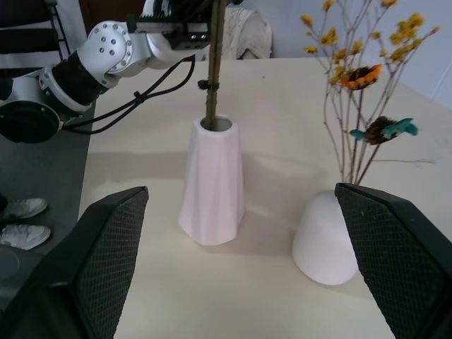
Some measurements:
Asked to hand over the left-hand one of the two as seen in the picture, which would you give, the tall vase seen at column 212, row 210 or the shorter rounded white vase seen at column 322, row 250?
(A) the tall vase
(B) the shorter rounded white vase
A

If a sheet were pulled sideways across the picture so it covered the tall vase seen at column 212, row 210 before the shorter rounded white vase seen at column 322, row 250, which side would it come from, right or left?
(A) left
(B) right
A

